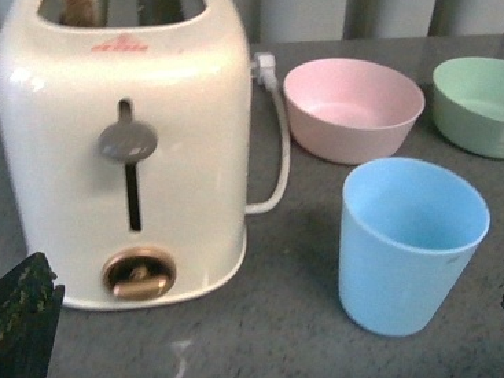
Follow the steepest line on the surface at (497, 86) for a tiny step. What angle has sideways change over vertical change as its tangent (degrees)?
20 degrees.

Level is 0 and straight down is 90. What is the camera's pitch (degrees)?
40 degrees.

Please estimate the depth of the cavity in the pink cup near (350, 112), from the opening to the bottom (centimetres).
3.9 cm.

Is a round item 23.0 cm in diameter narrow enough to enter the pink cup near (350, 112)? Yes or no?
No.

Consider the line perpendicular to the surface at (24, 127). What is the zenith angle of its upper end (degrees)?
85 degrees.

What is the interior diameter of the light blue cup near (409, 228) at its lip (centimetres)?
7.1 cm.

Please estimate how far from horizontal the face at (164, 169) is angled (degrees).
89 degrees.

